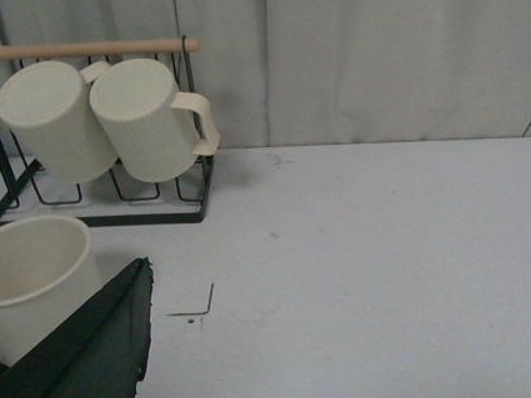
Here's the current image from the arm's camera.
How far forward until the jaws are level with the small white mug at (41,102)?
31.2 centimetres
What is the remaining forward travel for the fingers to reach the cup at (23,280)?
21.8 centimetres
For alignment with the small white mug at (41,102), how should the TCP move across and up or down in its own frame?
Left: 22.6 centimetres, down: 10.9 centimetres
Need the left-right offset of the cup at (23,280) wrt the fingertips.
Left: 22.9 centimetres
